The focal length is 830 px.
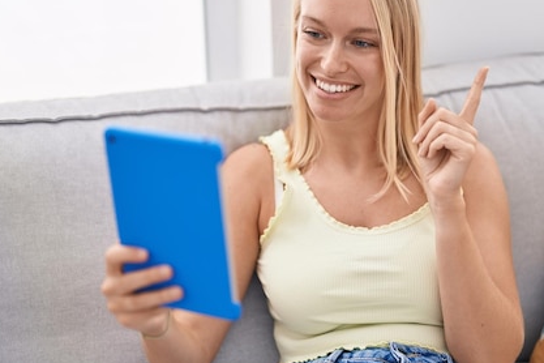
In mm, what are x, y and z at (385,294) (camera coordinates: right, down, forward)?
(172, 171, 1254)

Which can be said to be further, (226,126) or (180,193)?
(226,126)

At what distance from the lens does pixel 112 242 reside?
1314 mm

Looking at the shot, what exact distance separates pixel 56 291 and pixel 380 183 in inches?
20.9

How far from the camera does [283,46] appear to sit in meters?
1.66

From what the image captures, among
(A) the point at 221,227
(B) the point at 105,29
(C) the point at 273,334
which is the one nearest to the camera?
(A) the point at 221,227

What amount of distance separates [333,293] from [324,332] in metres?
0.08

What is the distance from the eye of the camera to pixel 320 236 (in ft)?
4.20

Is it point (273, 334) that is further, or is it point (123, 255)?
point (273, 334)

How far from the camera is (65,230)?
1.30 m

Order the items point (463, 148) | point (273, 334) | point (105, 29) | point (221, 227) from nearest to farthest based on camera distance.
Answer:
point (221, 227), point (463, 148), point (273, 334), point (105, 29)

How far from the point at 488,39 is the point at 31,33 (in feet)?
3.16

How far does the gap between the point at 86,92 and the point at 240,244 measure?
703 mm

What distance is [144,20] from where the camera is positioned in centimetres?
180

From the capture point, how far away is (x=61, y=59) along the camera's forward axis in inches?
69.5

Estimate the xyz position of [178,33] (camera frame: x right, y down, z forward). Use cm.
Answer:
(-21, -32, 184)

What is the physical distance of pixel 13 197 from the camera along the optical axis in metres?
1.28

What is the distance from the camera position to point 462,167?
1.15 m

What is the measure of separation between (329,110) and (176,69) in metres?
0.68

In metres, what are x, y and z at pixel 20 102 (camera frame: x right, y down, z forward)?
(-0.43, -0.13, 1.43)

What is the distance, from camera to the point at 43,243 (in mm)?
1286

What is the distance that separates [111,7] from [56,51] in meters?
0.15
